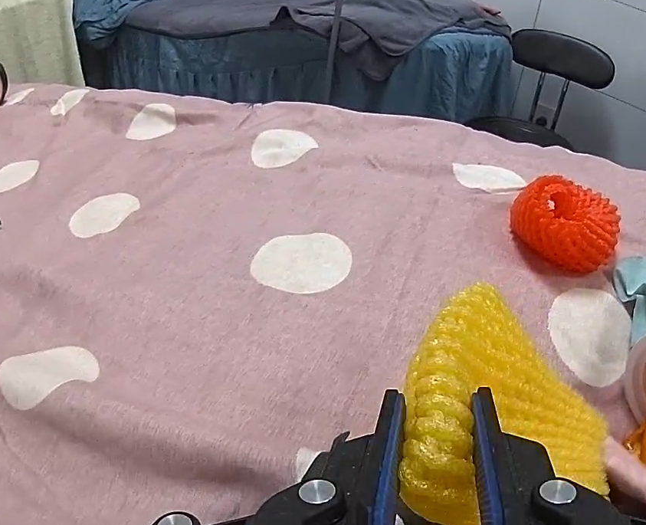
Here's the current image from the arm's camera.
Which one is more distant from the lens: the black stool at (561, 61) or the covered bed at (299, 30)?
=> The black stool, it's more distant.
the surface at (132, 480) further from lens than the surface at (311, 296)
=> no
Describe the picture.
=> A black gripper holds a yellow foam net over a pink cloth with white spots, with a red-orange foam net to the right and a draped bed and a black chair in the background.
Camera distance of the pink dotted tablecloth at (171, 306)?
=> It's roughly 0.290 m from the lens.
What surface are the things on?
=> They are on a pink cloth with white spots.
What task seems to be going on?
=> Gripping a yellow foam net
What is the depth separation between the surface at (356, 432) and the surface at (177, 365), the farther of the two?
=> 0.044 m.
